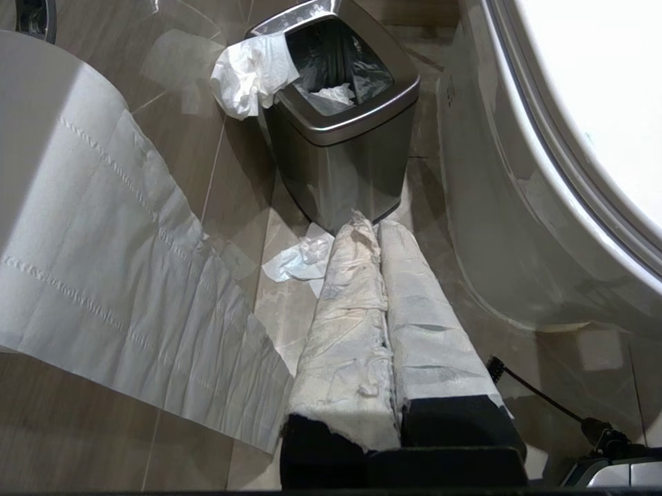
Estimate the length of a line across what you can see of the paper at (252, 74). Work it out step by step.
True size ~ 8.2 cm
Endpoints: (241, 42), (264, 107)
Size in the image = sqrt((264 - 241)**2 + (107 - 42)**2) = 69 px
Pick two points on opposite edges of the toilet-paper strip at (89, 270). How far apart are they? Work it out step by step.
True size ~ 9.7 cm
Endpoints: (56, 366), (139, 129)
Size in the image = sqrt((139 - 56)**2 + (366 - 129)**2) = 251 px
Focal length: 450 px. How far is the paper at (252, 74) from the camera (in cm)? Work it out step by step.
Distance from the camera = focal length * true size / size in the image = 450 * 8.2 / 69 = 53.5 cm
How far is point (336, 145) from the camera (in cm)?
58.7
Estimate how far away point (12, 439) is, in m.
0.256
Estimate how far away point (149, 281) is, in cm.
20.6
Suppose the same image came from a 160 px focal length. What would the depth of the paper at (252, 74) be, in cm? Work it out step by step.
Distance from the camera = focal length * true size / size in the image = 160 * 8.2 / 69 = 19.0 cm
